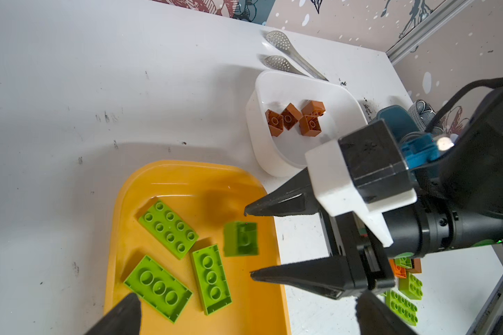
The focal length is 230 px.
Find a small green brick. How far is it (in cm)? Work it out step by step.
Position in the image: (207, 260)
Edges: (198, 283), (225, 276)
Size in the image = sqrt((225 - 198)**2 + (283 - 276)**2) = 28 px
Physical size ~ 3.2 cm
Depth = focal length * physical size / size in the image = 230 * 3.2 / 28 = 26.3 cm
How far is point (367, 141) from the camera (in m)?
0.12
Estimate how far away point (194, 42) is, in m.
0.41
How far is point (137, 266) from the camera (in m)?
0.23
